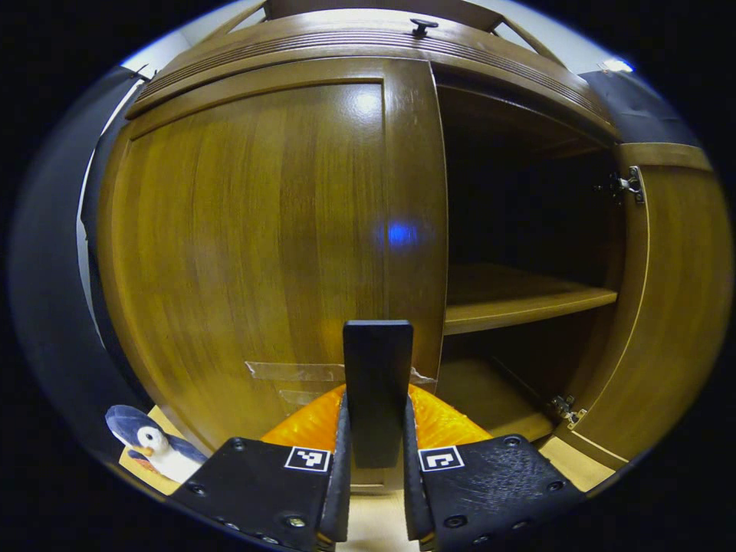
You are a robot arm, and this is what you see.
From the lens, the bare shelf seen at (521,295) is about 0.20m away.
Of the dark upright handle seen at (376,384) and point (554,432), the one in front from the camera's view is the dark upright handle seen at (376,384).
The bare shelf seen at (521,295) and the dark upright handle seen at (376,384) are 0.17m apart.
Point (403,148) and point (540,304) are 0.18m apart.
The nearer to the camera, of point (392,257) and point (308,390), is point (392,257).
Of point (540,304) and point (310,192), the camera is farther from point (540,304).
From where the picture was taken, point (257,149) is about 0.11m away.
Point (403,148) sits 0.12m from the camera.
